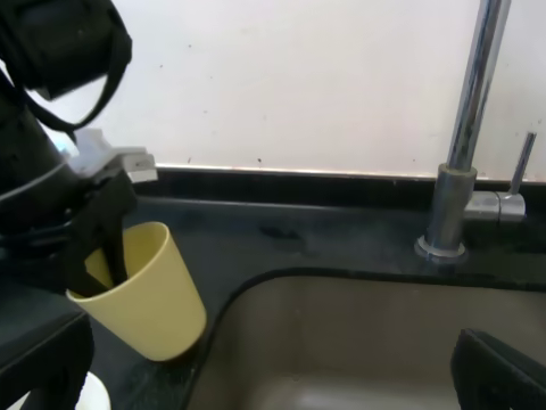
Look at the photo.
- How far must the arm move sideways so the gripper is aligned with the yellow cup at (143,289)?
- Left by 85 mm.
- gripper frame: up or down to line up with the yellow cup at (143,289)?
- Down.
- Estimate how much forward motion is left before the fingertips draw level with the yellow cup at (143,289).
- 114 mm.
